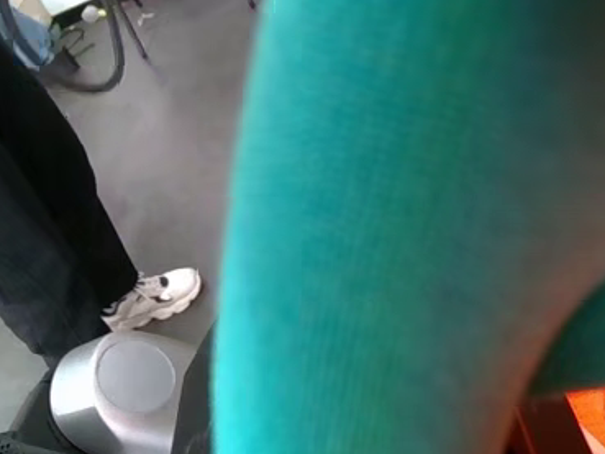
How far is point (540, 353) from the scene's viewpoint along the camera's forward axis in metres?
0.06

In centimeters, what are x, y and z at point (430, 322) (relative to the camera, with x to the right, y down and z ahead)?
(1.0, 0.8, 5.3)

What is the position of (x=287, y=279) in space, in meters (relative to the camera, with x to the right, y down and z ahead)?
(-0.001, 0.004, 0.050)

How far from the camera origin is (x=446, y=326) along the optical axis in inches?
2.11

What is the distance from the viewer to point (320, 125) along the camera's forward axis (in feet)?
0.16

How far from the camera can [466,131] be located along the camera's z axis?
4.9 cm

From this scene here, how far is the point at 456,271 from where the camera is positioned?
0.05 m

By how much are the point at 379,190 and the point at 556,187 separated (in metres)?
0.02

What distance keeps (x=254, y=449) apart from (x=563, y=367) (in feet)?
0.11

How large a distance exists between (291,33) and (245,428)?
0.03 m

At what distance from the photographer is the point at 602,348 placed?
0.07 metres

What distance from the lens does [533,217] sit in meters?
0.06

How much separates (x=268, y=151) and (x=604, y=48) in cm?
2.7

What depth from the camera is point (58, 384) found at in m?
0.41

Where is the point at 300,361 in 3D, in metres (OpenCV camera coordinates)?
(0.000, 0.010, 0.051)

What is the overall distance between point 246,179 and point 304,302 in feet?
0.03

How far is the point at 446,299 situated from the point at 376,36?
0.071 feet

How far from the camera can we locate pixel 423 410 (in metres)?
0.05
